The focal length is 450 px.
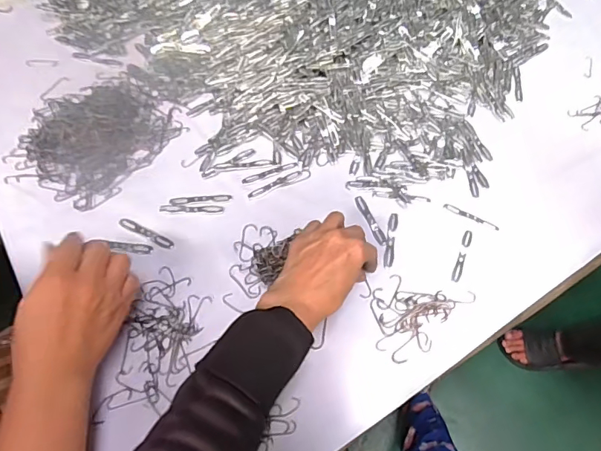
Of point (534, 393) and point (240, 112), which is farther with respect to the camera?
point (534, 393)

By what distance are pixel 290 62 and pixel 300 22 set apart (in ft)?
0.182

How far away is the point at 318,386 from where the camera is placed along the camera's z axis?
445 millimetres

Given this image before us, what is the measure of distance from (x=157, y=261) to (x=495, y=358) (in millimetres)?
966

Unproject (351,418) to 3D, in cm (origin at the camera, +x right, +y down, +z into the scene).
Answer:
(4.9, 18.4, 43.2)

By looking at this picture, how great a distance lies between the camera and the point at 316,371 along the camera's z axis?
451 mm

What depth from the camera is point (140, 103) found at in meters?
0.629

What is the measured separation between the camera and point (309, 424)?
431 mm

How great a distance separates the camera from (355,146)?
570 mm

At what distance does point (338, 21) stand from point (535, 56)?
0.300 metres

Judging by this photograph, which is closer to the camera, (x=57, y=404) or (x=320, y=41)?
(x=57, y=404)

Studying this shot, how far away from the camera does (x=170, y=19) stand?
0.682 meters

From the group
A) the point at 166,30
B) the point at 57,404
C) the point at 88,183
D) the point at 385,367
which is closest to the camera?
the point at 57,404

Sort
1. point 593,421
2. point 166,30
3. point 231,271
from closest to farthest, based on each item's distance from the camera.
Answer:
1. point 231,271
2. point 166,30
3. point 593,421

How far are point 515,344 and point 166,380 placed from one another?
100.8cm

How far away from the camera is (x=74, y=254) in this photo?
428 mm

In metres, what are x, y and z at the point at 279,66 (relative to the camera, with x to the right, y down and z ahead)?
(-0.025, -0.209, 0.607)

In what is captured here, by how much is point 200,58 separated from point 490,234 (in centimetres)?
44.4

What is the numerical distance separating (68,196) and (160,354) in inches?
8.99

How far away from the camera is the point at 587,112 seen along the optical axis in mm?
579

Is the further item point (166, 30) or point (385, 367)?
point (166, 30)

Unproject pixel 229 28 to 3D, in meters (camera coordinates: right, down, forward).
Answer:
(-0.092, -0.268, 0.638)

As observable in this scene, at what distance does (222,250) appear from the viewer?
1.708 ft
